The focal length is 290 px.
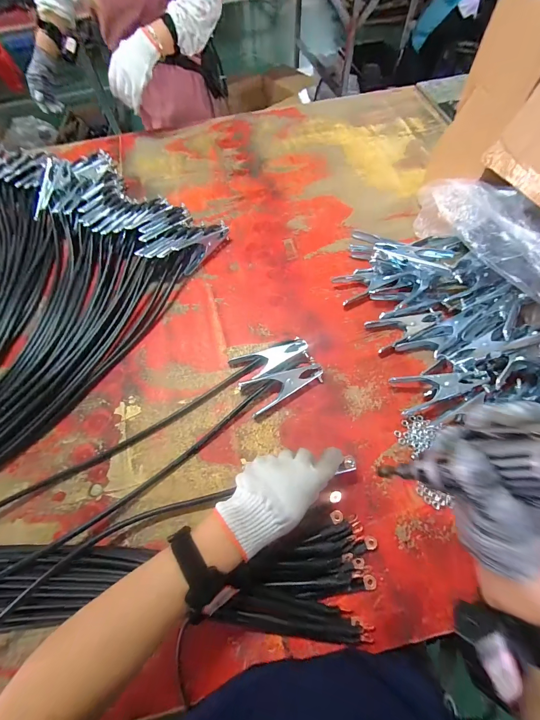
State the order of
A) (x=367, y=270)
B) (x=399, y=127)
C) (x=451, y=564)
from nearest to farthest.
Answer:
(x=451, y=564) < (x=367, y=270) < (x=399, y=127)

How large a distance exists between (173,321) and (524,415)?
20.85 inches

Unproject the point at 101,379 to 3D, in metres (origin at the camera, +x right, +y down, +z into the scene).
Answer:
(-0.299, 0.035, 0.520)

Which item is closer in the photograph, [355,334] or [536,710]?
[536,710]

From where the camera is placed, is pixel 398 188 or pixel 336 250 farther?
pixel 398 188

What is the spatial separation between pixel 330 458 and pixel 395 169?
2.405 feet

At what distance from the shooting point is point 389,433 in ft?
1.491

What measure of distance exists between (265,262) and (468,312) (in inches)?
15.42

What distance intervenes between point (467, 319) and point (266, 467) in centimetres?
41.5

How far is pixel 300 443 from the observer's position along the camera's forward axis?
447mm

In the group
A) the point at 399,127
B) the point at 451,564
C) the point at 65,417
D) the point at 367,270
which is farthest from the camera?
the point at 399,127

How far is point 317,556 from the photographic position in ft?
1.213

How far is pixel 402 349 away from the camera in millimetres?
506

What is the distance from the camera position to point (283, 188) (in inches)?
28.22

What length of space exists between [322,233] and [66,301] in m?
0.560

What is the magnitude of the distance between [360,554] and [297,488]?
0.144 metres

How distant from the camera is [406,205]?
0.678m

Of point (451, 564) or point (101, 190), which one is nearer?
point (451, 564)

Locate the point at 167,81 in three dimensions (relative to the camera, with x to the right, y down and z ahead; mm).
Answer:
(-311, -842, 885)

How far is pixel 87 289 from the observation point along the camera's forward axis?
0.611 m

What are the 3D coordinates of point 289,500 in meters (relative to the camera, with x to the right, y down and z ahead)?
(0.021, 0.157, 0.327)

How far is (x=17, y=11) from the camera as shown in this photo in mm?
1377

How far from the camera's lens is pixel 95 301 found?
59.3cm
